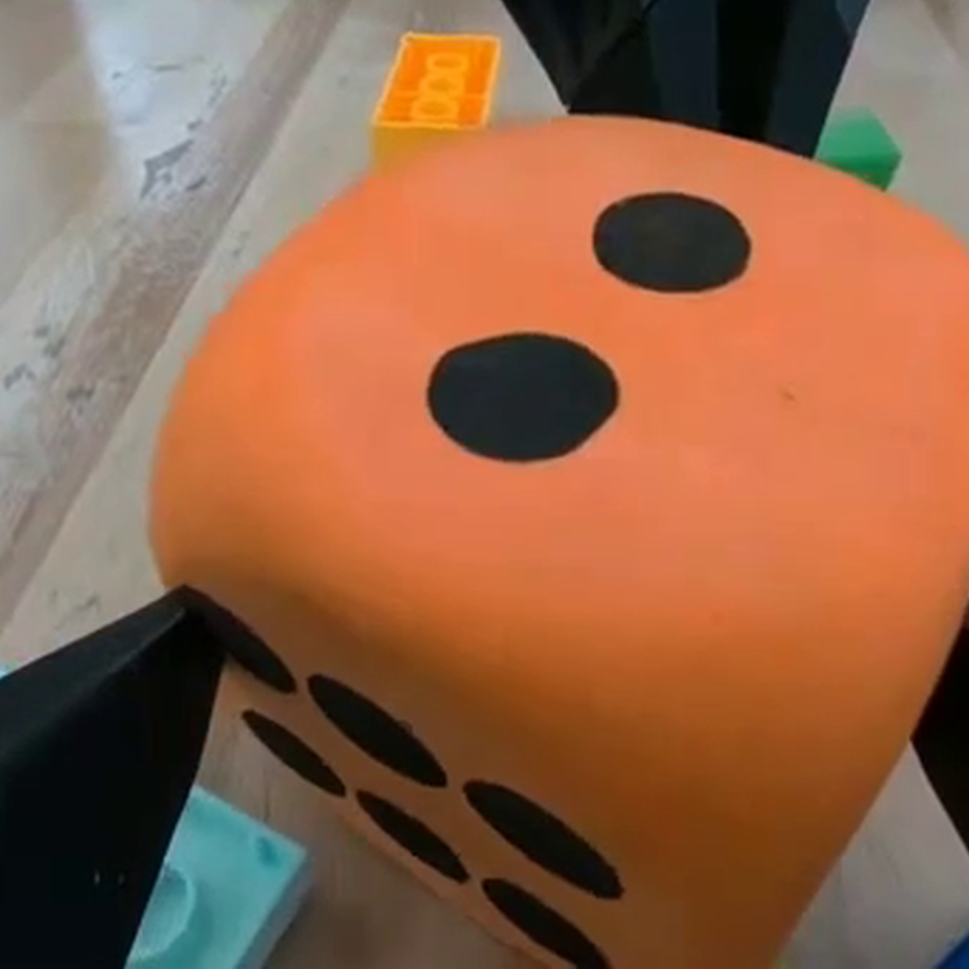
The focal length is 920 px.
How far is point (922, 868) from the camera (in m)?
0.130
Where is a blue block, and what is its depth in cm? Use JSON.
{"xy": [235, 868], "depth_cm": 12.0}
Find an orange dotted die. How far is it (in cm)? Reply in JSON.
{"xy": [591, 450], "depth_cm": 7.2}
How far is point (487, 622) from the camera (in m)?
0.067
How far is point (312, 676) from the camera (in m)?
0.089
